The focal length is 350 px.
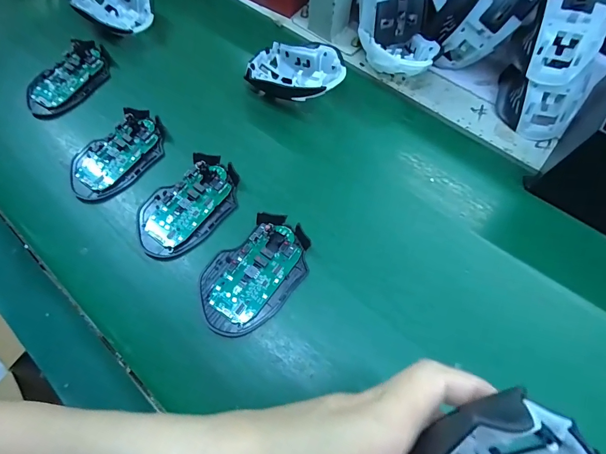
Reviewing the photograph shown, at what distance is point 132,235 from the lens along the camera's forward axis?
1.079ft

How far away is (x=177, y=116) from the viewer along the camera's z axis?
41.0cm

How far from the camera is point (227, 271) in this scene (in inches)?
12.32

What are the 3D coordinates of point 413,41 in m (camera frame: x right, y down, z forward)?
(0.122, -0.210, 0.418)

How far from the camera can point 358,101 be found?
0.418 meters

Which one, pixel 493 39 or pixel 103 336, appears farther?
pixel 493 39

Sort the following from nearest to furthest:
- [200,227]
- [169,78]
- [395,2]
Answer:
[200,227], [395,2], [169,78]

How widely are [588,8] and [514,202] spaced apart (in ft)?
0.614

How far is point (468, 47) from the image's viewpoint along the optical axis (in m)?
0.408

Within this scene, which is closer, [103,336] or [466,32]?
[103,336]

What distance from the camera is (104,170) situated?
1.152 ft

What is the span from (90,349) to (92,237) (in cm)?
10.8

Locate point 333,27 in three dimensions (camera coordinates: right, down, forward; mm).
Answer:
(34, -241, 434)

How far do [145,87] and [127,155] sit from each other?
12.9 cm

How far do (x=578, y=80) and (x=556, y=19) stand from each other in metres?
0.062

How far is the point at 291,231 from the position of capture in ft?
1.099

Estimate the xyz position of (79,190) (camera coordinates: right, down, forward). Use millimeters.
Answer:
(-233, -38, 344)

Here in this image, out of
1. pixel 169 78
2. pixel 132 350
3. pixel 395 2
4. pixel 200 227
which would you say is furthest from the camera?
pixel 169 78

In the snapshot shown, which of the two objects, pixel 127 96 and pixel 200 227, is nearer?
pixel 200 227

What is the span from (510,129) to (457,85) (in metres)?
0.077

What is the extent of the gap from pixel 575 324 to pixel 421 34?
324 mm

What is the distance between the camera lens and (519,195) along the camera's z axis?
0.376 metres

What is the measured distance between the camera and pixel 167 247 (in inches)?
12.73
